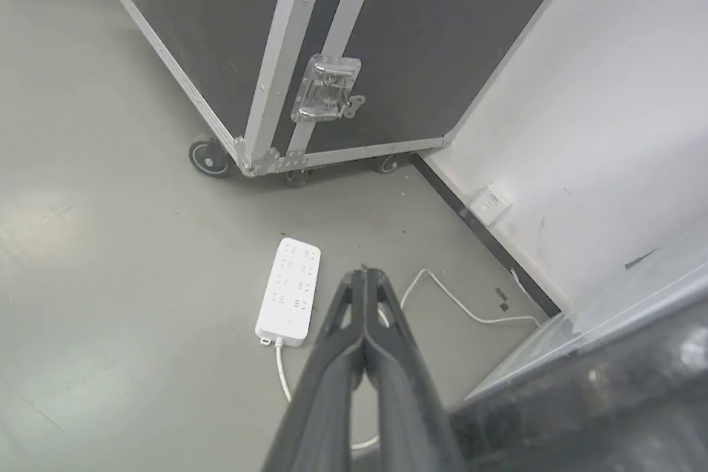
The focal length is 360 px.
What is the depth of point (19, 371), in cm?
51.4
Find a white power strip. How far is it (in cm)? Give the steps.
Position in the image: (284, 319)
Opposite edges: (266, 288), (313, 301)
Span in the image = √((313 - 266)² + (301 - 288)²) = 49 px
Actual span ≈ 9.9 cm
Depth = focal length · actual span / span in the image = 360 · 9.9 / 49 = 72.7 cm
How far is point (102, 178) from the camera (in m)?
0.804
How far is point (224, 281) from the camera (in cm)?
74.5
